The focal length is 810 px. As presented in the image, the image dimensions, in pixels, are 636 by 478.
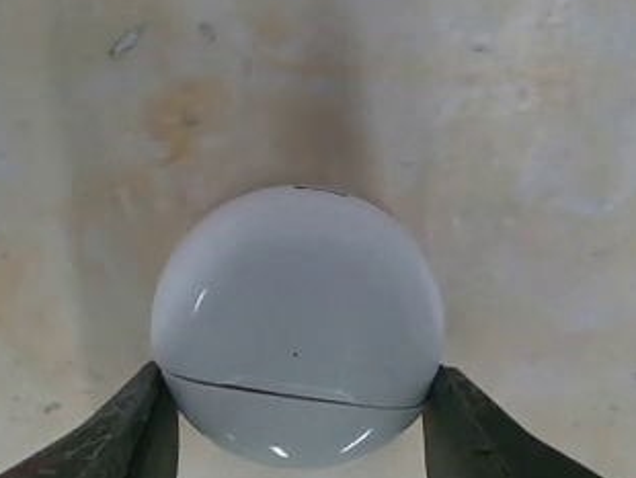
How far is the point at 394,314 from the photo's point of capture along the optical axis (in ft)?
0.423

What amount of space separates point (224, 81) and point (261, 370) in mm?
47

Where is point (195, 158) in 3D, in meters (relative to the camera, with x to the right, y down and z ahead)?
(-0.021, -0.013, 0.138)

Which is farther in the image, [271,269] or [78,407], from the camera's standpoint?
[78,407]

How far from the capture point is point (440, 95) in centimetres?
13.6

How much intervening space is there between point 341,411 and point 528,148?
0.056m

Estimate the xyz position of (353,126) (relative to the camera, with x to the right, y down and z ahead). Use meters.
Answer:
(0.006, -0.019, 0.137)

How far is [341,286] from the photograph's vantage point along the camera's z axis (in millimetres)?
127

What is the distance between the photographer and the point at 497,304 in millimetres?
153

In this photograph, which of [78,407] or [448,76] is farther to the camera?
[78,407]

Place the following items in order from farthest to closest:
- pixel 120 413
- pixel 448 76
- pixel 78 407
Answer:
pixel 78 407 → pixel 448 76 → pixel 120 413

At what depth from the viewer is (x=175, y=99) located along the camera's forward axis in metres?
0.133

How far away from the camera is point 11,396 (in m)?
0.154

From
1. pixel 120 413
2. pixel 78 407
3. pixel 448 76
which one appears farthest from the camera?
pixel 78 407

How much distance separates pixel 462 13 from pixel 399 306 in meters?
0.049

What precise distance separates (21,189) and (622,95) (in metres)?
0.104

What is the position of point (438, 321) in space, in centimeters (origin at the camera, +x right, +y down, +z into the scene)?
(2.0, 1.4, 13.6)

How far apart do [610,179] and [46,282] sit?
0.103 metres

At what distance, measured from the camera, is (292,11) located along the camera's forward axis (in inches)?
5.09

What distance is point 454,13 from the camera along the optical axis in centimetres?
13.1

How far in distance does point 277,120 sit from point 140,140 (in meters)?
0.023

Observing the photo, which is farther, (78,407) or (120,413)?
(78,407)

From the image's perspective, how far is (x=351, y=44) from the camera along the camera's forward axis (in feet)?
0.432
